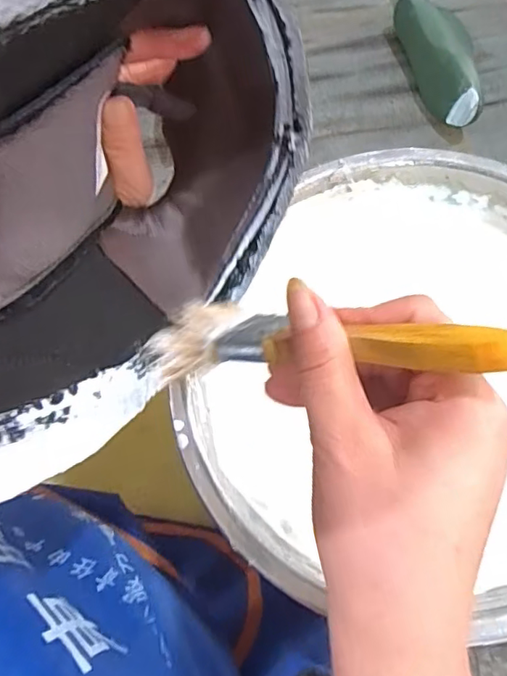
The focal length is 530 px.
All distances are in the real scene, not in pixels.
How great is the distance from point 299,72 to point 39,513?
0.28 metres

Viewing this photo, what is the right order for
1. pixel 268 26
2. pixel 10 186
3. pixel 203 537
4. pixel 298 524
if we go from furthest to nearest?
pixel 203 537, pixel 298 524, pixel 268 26, pixel 10 186

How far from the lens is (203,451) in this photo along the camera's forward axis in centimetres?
36.4

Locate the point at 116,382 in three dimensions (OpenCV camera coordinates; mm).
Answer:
(-51, 14, 217)

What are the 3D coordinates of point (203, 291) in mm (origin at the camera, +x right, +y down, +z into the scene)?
(-24, -26, 272)

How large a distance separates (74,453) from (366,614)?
10.5 centimetres

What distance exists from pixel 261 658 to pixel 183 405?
161 millimetres

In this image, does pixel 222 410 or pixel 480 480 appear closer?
pixel 480 480

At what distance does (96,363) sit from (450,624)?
146 millimetres

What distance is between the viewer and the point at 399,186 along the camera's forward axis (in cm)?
44.2

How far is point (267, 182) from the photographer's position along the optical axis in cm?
26.4

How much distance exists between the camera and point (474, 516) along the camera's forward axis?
6.72 inches

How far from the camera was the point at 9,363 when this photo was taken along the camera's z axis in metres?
0.17

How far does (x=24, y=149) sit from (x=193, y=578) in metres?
0.32

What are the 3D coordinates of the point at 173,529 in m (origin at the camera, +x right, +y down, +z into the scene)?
(-0.053, 0.132, 0.423)

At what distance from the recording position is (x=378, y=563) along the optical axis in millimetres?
171

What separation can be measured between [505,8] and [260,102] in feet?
2.32

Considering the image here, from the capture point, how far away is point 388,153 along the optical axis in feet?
1.41

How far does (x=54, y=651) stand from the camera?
22.4 cm

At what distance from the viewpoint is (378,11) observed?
734 mm

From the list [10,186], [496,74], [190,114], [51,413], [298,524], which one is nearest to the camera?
[10,186]

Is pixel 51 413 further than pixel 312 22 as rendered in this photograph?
No

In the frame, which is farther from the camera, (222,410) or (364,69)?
(364,69)
